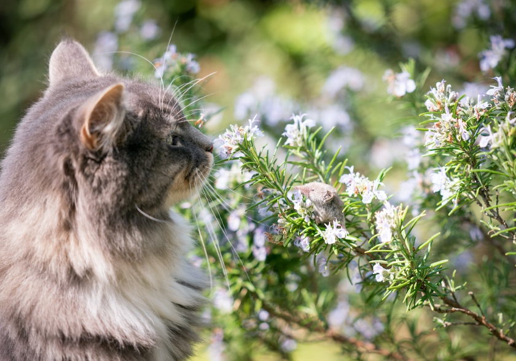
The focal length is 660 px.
[INFO] estimated width of the flower cluster seen at column 448, row 116: 3 centimetres
[INFO] depth to the gray mouse seen at column 324, row 202: 44 centimetres
[INFO] physical length of the white flower seen at column 362, row 186: 3 centimetres
[INFO] sensor-to-white flower seen at column 362, row 186 distance: 44 centimetres
[INFO] the flower cluster seen at column 448, row 116 camera range: 42 centimetres
